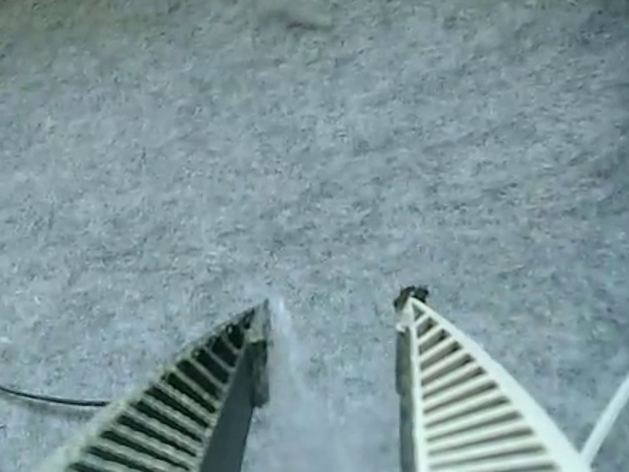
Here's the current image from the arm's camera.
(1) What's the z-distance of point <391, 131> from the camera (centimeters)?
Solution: 23.9 cm.
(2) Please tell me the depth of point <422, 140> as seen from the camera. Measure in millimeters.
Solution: 233 mm.
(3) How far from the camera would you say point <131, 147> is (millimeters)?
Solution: 276 mm.
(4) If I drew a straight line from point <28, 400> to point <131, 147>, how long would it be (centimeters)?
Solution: 11.2 cm.
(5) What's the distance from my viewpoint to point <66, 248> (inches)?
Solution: 10.2 in.
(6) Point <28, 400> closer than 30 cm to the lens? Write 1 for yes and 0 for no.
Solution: 1
